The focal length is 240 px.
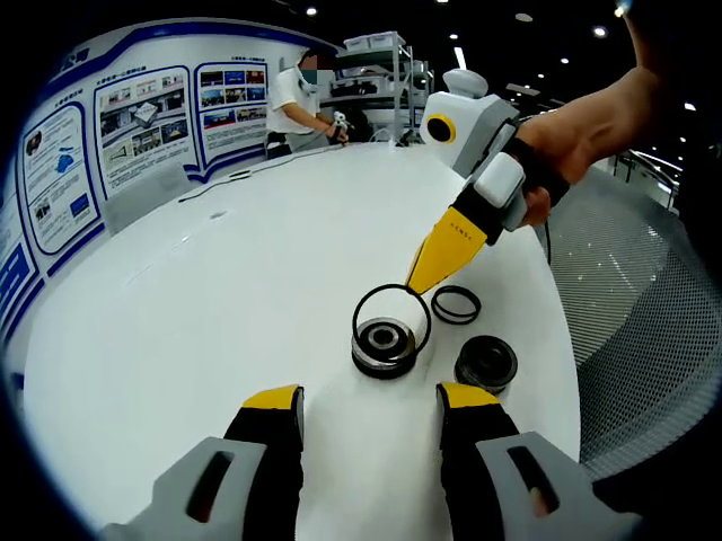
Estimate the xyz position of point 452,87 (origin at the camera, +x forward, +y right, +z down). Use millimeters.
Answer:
(143, 73, -158)

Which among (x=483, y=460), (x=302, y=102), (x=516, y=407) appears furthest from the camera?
(x=302, y=102)

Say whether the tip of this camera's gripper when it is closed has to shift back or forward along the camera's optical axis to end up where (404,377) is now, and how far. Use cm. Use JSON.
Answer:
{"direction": "forward", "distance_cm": 3.3}

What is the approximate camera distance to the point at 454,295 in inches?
8.37

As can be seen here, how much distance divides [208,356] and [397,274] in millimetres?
196

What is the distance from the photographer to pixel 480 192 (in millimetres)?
117

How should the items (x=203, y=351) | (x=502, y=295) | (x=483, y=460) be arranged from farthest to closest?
(x=502, y=295), (x=203, y=351), (x=483, y=460)

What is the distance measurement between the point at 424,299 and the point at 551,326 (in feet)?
0.419

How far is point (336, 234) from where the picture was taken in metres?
0.319

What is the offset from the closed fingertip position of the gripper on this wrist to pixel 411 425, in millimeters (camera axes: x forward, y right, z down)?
(5, 23, 30)

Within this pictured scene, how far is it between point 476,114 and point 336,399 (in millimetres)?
220

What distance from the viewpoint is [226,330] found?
18.2cm

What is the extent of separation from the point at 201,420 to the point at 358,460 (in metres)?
0.110

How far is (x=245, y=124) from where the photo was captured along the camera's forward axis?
6.324ft

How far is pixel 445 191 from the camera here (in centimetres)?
48.5

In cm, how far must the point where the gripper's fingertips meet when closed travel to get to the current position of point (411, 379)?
4.2

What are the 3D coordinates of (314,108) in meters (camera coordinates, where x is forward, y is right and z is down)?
(1.390, -0.374, -1.214)

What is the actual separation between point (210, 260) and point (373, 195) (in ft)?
1.055

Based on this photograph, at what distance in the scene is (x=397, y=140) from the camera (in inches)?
52.49

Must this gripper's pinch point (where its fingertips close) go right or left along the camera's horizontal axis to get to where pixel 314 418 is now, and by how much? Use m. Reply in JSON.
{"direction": "left", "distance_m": 0.035}

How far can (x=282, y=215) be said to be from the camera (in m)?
0.392

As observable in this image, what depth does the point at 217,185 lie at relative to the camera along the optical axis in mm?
757

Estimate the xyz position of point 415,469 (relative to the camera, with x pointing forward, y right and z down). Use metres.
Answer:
(0.097, 0.027, 0.106)

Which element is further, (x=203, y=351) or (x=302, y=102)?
(x=302, y=102)

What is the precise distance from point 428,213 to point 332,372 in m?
0.304

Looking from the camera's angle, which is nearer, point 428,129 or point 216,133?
point 428,129

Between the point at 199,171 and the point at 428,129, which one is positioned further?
the point at 199,171
